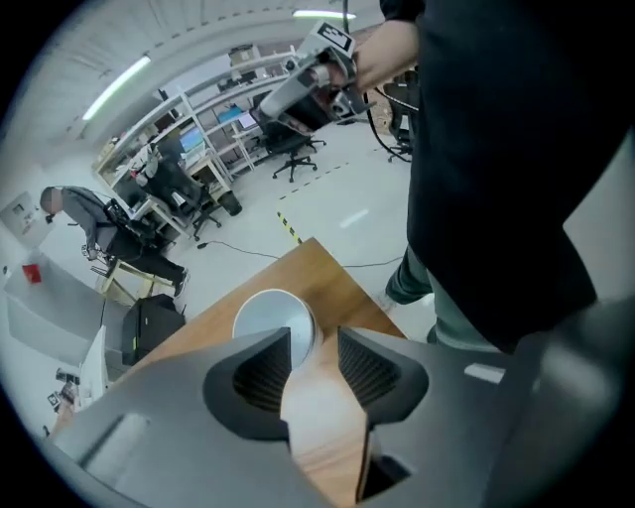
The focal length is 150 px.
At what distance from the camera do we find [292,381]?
0.16 meters

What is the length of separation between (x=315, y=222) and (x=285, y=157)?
1803 millimetres

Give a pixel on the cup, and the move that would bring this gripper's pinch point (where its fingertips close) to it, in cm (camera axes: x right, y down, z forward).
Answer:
[268,316], offset (-6.0, 1.6, 3.9)

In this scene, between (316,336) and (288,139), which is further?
(288,139)

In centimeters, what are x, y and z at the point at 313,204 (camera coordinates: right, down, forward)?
(-4.4, -48.8, 151.5)

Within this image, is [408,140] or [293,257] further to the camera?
[408,140]

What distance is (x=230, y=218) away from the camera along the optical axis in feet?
5.66

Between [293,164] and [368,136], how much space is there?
165.8 cm

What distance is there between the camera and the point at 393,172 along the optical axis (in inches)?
62.27

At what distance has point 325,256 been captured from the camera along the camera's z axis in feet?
0.86

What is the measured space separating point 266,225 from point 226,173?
67.14 inches

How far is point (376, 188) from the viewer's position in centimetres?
147.9

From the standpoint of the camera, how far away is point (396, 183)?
4.812ft

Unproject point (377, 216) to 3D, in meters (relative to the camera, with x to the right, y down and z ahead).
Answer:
(0.543, -0.313, 1.271)

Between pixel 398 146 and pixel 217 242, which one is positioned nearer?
pixel 217 242

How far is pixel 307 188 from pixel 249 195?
84.5cm

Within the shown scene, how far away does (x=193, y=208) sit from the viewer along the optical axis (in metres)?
1.45

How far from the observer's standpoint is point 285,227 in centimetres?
142.7
